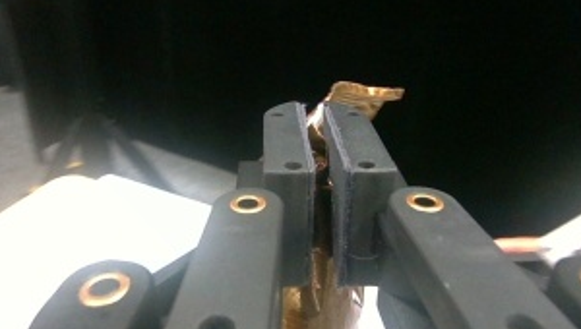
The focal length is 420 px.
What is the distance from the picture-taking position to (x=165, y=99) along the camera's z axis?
1364mm

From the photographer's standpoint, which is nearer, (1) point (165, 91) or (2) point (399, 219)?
(2) point (399, 219)

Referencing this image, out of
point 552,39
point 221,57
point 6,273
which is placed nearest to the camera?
point 6,273

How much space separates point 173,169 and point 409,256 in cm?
159.3

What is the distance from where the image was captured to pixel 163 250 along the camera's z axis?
1.383 ft

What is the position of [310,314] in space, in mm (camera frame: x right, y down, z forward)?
(5, 36, 102)

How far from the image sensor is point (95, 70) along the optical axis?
139.2cm

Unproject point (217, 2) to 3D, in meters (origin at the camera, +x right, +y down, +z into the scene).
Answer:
(-0.198, -0.440, 1.126)

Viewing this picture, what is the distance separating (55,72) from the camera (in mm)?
1407

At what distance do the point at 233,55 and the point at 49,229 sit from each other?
0.831 meters

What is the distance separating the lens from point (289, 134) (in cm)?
9.8

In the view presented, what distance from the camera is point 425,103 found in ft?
3.194

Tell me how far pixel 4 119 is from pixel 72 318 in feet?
8.341

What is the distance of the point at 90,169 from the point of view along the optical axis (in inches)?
62.55

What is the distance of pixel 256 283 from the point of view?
57 mm

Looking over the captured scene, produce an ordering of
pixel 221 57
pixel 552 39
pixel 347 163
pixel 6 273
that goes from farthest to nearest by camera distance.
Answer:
pixel 221 57 → pixel 552 39 → pixel 6 273 → pixel 347 163

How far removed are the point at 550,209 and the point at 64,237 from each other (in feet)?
3.245

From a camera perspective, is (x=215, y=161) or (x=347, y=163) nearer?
(x=347, y=163)

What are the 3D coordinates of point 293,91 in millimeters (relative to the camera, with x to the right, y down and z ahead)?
(7, -195, 1126)

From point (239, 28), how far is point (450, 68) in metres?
0.557

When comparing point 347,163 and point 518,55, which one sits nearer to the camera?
point 347,163

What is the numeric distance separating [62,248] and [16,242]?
48 millimetres

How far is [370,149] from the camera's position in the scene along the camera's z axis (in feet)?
0.295
